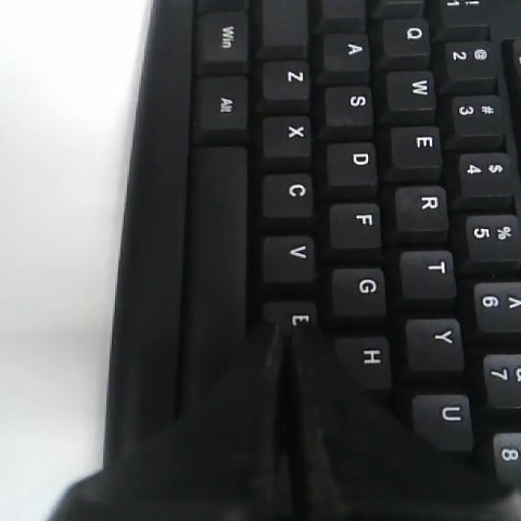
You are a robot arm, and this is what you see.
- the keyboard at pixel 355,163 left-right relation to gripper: Right.
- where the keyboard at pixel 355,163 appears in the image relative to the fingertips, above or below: Above.
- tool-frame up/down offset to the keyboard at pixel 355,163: Up: 1.6 in.
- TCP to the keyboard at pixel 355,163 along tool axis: 2.1 in.
